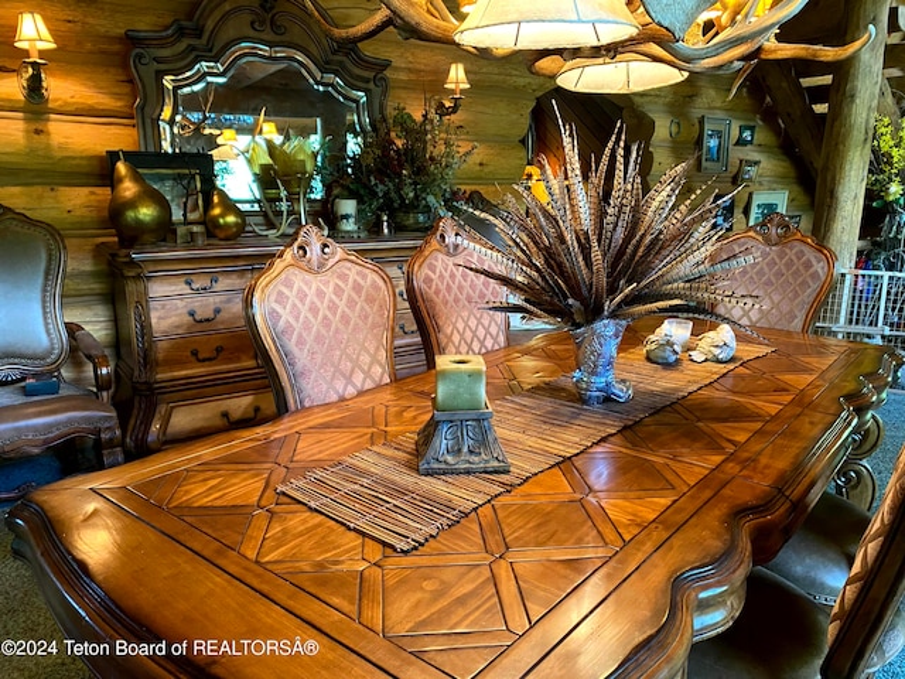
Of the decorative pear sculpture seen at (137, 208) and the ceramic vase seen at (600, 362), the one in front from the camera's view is the ceramic vase.
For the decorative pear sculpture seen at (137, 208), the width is 0.22m.
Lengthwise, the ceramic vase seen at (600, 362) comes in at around 0.19m.
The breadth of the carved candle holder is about 0.16m.
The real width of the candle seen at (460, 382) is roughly 0.09m.
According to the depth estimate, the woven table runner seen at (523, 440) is 1.80m from the camera.
